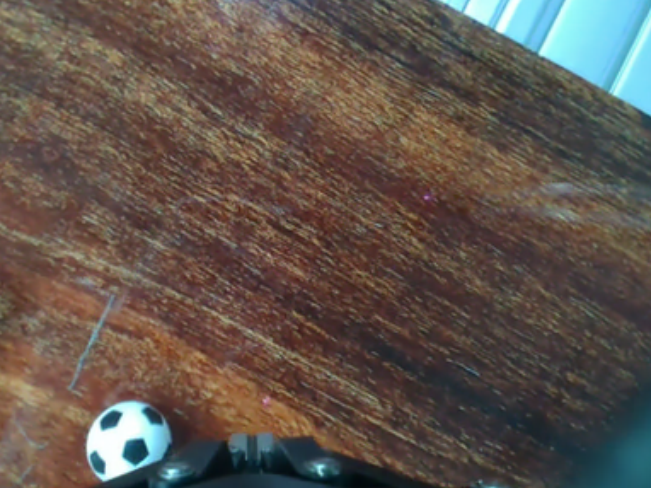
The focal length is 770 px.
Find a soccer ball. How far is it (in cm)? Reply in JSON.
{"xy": [128, 444], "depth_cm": 31.3}
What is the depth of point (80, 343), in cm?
34.4
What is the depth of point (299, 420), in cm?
35.1
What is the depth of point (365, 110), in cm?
35.0
